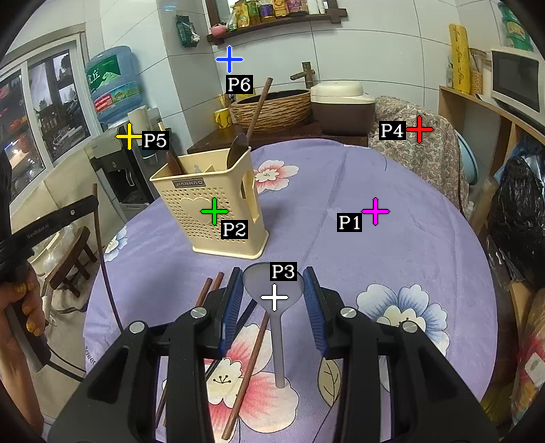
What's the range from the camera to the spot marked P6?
37.4 inches
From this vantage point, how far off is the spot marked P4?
21.4 inches
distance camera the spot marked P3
4.4 inches
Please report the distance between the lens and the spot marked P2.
10.7 inches
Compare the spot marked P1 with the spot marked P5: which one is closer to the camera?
the spot marked P1
